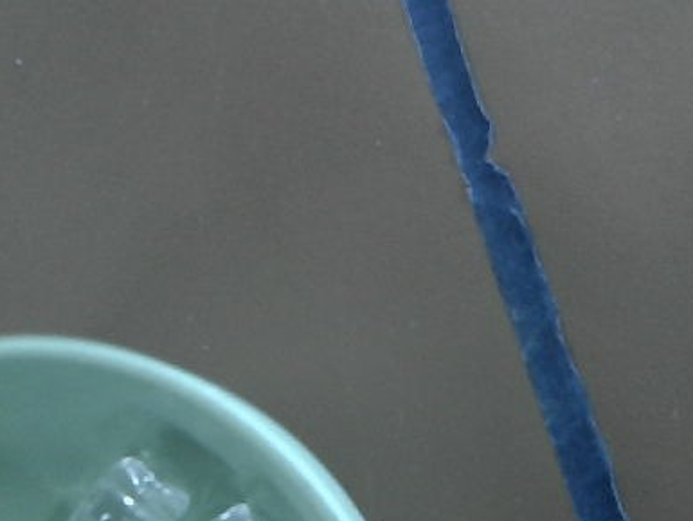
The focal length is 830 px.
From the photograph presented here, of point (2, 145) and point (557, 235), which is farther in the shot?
point (2, 145)

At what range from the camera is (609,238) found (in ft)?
0.56

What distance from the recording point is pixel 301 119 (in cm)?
18.8

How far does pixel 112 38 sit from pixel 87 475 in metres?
0.10

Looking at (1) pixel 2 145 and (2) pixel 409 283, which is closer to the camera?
(2) pixel 409 283

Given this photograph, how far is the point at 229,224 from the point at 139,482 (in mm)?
59

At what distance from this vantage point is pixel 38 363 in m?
0.17

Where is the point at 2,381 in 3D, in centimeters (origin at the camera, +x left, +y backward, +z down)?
(6.9, -16.8, 2.4)

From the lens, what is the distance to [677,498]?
16.7 centimetres

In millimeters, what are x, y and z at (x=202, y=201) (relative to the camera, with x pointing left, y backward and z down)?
(33, -192, -14)

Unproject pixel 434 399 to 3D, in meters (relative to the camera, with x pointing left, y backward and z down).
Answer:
(-0.019, -0.178, 0.030)

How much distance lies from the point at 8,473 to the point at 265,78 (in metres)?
0.10

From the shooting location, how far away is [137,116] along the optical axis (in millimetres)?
197

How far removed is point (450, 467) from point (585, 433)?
0.03 meters

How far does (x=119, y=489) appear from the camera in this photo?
0.582ft

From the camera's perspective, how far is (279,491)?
176mm

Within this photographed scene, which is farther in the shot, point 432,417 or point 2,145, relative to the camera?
point 2,145

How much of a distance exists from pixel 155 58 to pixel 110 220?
4.0 cm

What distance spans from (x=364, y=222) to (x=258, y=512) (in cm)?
6.6

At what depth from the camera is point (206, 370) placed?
0.19 metres

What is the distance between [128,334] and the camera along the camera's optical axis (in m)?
0.19
